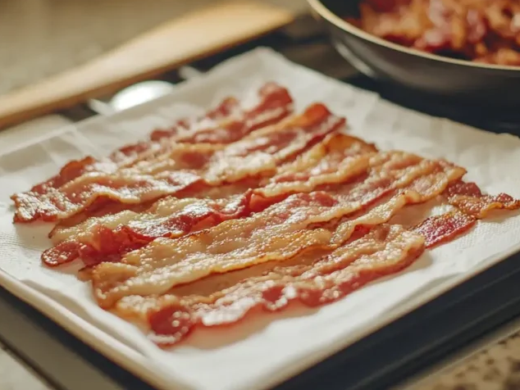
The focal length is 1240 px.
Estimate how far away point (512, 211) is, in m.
0.544
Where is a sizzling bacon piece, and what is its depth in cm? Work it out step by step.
Location: (273, 230)
Opposite edges: (94, 291), (459, 170)
Span in the image = √((459 - 94)² + (291 - 170)²) = 385 px
True span ≈ 16.9 cm
Distance = focal length · true span / span in the image = 1240 · 16.9 / 385 = 54.4 cm
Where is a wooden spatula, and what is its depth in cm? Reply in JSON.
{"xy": [69, 83], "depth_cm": 69.3}
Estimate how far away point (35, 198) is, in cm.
57.7
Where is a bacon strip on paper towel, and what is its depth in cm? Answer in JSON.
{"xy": [307, 271], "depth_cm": 52.0}
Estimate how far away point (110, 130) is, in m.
0.646
